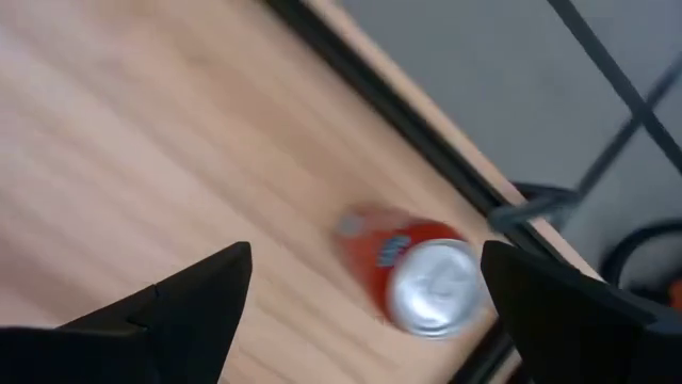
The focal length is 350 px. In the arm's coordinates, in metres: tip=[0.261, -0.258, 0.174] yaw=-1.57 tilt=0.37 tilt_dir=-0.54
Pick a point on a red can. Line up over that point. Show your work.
Red can: at (412, 262)
Spot straight below the gripper: (309, 206)
Error right in the image ≈ 0.039 m
Error up in the image ≈ -0.019 m
Image right, in the arm's axes = (cos(yaw), sin(yaw)) = (cos(-1.57), sin(-1.57)) = (0.001, -1.000)
Image up, in the arm's axes = (-sin(yaw), cos(yaw)) = (1.000, 0.001)
Move = error right · image right + error up · image up = 0.039 · (0.001, -1.000) + (-0.019) · (1.000, 0.001) = (-0.019, -0.039) m
Target = tip + move = (0.261, -0.258) + (-0.019, -0.039) = (0.242, -0.297) m
Distance to move = √((-0.019)² + (-0.039)²) = 0.043 m
Lined up before moving (within 0.02 m)? 0.043 ≥ 0.02, so no
